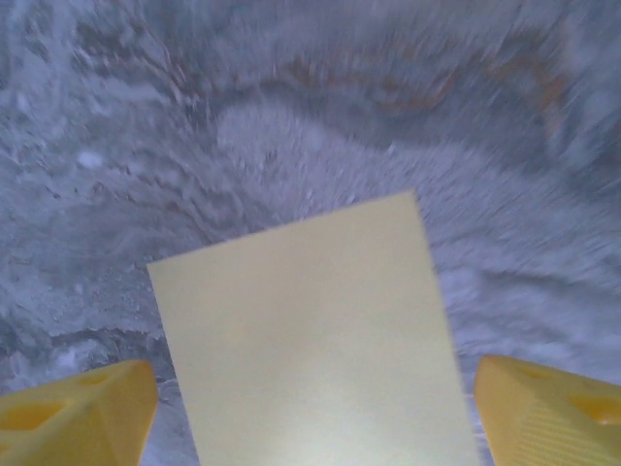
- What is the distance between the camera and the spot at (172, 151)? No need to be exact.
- 0.24m
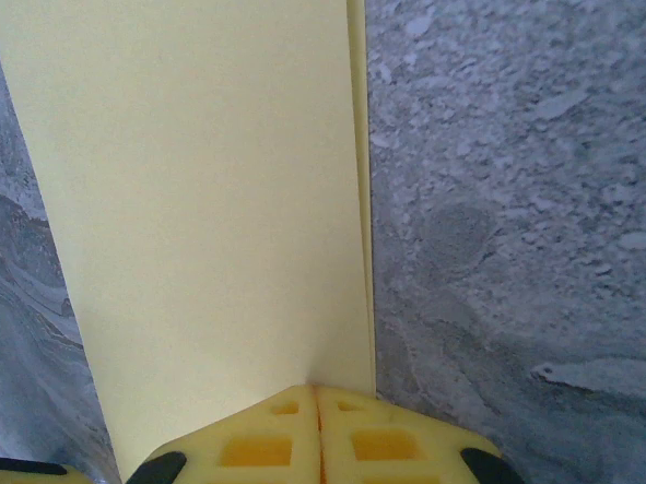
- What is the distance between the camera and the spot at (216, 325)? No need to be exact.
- 0.10m
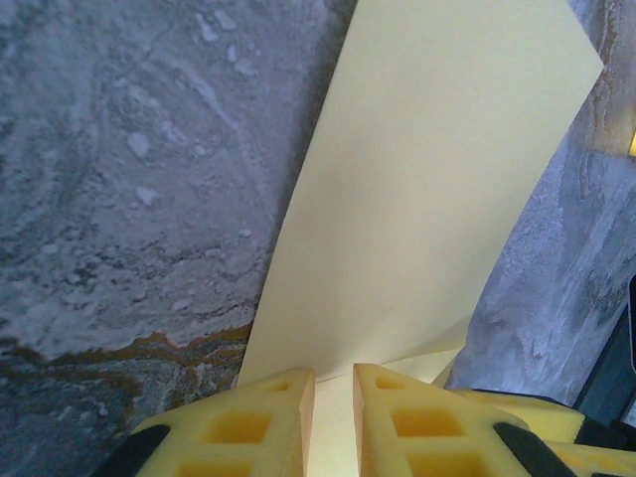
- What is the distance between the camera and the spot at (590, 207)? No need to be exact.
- 0.19m
